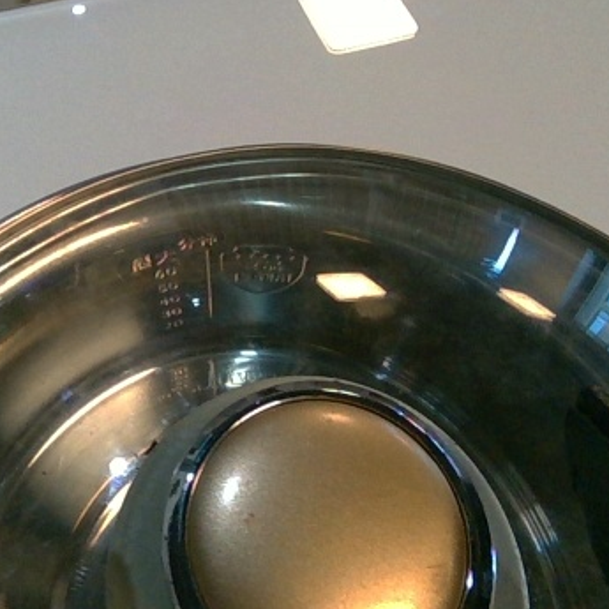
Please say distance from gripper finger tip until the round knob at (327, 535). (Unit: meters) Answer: That's about 0.019 m.
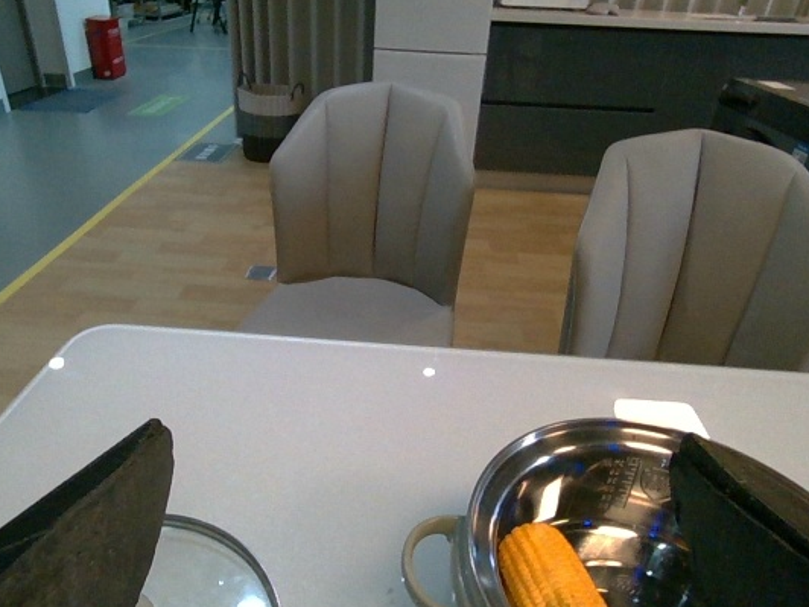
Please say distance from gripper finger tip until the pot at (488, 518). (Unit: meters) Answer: That's about 0.298 m.
